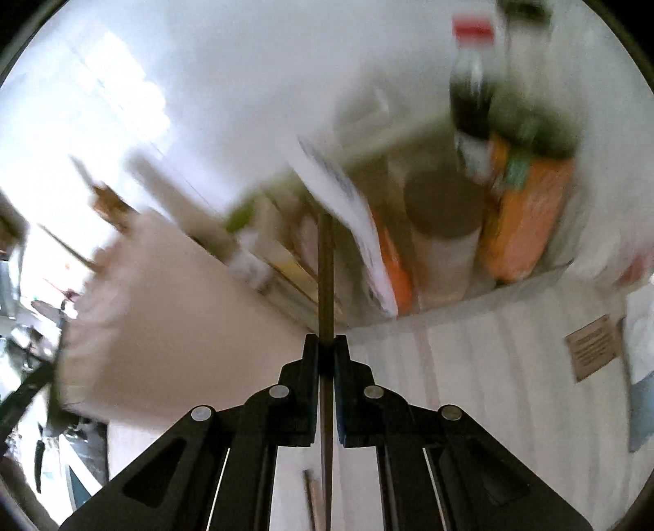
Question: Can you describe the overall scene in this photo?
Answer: A black two-fingered gripper reaches over a pale striped surface, seen through a wide-angle lens. Bottles, a lidded container and other kitchen-like items are grouped together against a shiny, light-coloured backdrop, with a large pale beige object on the left.

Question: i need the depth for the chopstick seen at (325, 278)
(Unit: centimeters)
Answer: 10.6 cm.

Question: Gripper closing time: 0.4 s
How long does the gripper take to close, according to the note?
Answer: The gripper takes 0.4 s to close.

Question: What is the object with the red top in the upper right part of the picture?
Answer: A bottle of dark liquid

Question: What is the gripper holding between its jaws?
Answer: A thin brown stick

